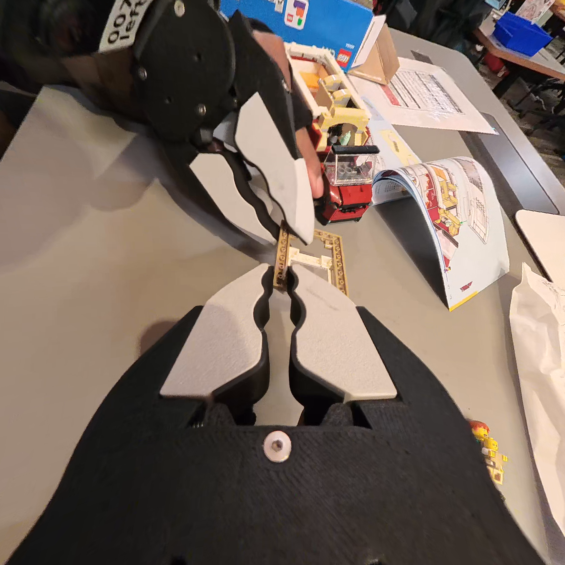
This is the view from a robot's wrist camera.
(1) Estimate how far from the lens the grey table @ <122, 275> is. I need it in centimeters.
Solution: Approximately 17.5 centimeters.
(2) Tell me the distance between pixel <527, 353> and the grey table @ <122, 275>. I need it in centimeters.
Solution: About 35.5 centimeters apart.
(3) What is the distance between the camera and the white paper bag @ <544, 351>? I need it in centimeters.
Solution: Roughly 21.1 centimeters from the viewpoint.
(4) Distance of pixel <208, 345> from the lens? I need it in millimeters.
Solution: Roughly 78 millimeters.
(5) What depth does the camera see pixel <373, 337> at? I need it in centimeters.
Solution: It's roughly 8.1 centimeters from the lens.
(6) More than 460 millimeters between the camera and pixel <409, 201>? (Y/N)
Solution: N
